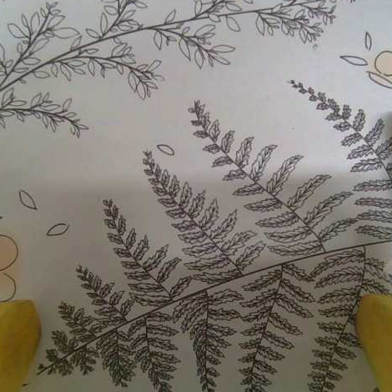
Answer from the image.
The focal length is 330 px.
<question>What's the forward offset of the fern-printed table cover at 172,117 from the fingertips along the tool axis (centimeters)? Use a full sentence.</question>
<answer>Along where the gripper points, the separation between its tips and the fern-printed table cover at 172,117 is 2.4 centimeters.</answer>
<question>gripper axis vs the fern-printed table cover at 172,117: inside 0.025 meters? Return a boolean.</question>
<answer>false</answer>
